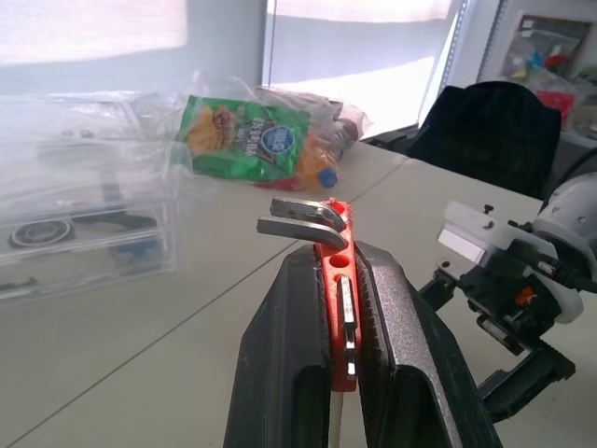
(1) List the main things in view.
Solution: Dark gripper fingers, red tool, green snack bag, clear plastic boxes, black-and-white robot arm, black chair, table
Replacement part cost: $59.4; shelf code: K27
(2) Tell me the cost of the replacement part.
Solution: The replacement part costs $59.4.
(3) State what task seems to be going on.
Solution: A gripper appears to be holding up a small red tool with metal pieces above a table.
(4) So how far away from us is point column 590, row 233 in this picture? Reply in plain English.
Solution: From the viewpoint of this photo, point column 590, row 233 is 221mm away.
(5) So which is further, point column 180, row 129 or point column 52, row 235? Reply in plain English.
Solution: Of the pair point column 180, row 129 and point column 52, row 235, the one farther out is point column 180, row 129.
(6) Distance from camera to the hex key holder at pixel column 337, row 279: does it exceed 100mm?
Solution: No
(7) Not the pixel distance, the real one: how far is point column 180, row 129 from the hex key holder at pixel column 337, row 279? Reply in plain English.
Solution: distance from point column 180, row 129 to the hex key holder at pixel column 337, row 279 is roughly 572mm
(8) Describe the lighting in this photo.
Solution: The scene is brightly lit, with strong light washing out parts of the background.
